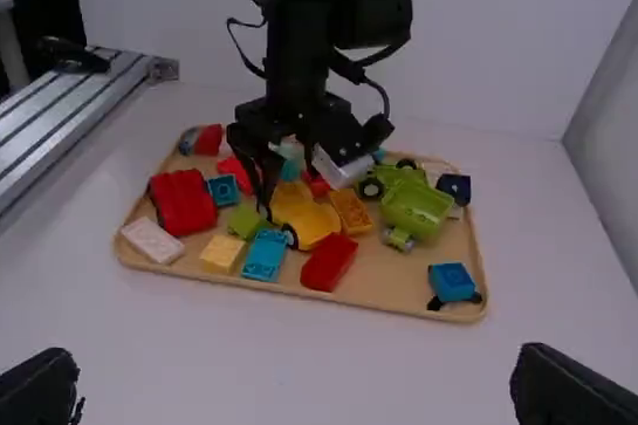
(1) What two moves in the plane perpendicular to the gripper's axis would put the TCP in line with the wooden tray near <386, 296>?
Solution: right: 8.8 centimeters; down: 20.5 centimeters
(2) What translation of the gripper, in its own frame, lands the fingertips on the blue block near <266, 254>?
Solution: left: 3.0 centimeters; down: 16.9 centimeters; forward: 31.4 centimeters
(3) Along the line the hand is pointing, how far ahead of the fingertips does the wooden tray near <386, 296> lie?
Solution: about 29.3 centimeters
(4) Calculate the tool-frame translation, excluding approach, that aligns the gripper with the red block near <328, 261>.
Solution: right: 3.1 centimeters; down: 17.3 centimeters
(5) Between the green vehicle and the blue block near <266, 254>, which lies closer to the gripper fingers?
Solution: the blue block
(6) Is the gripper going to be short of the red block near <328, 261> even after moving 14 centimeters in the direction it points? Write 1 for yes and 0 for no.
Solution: 1
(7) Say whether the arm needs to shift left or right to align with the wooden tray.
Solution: right
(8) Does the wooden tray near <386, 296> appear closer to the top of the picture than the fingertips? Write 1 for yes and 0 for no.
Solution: 1
